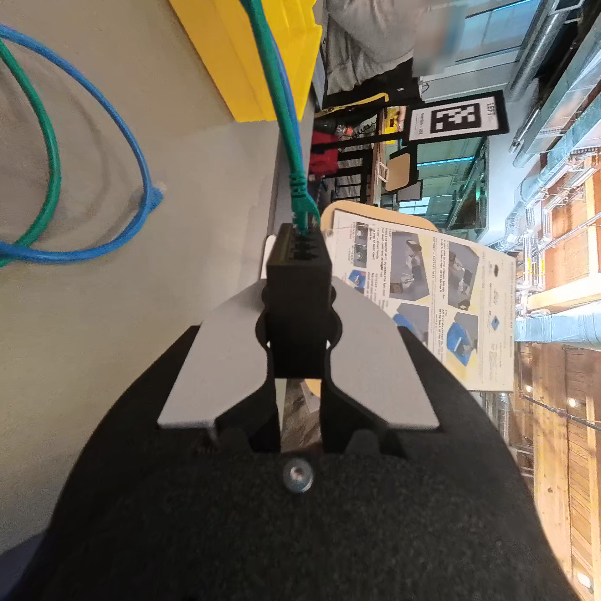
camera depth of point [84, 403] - 8.3 inches
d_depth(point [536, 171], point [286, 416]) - 78.0 inches
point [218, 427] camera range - 2.5 inches
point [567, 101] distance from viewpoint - 127.9 inches
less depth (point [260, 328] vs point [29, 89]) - point [260, 328]
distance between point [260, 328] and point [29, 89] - 8.8 inches
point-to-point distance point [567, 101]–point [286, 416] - 204.1 inches
